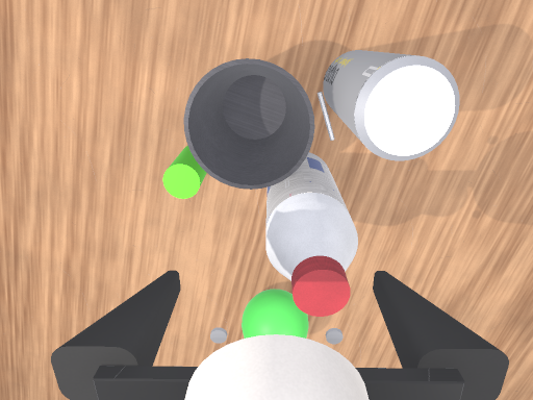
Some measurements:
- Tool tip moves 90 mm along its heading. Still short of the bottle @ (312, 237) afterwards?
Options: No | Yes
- No
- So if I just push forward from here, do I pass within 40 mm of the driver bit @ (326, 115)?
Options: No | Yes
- No
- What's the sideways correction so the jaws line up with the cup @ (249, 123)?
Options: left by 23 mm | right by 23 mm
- left by 23 mm
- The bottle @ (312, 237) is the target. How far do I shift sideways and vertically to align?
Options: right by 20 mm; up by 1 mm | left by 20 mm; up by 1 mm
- right by 20 mm; up by 1 mm
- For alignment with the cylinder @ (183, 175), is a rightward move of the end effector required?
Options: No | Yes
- No
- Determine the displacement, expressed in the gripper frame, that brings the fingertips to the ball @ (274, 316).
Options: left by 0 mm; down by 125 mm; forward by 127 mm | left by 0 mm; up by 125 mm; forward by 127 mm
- left by 0 mm; down by 125 mm; forward by 127 mm
